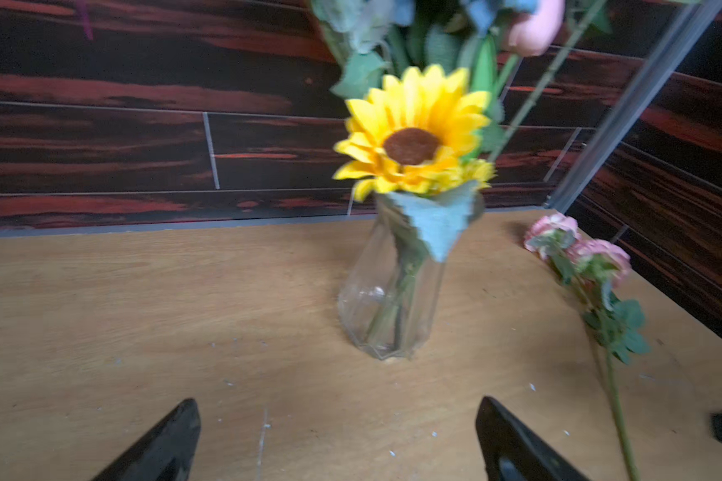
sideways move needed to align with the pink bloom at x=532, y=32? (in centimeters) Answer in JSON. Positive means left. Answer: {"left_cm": -13.8}
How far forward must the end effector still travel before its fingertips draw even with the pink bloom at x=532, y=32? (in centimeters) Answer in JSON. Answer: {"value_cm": 17.3}
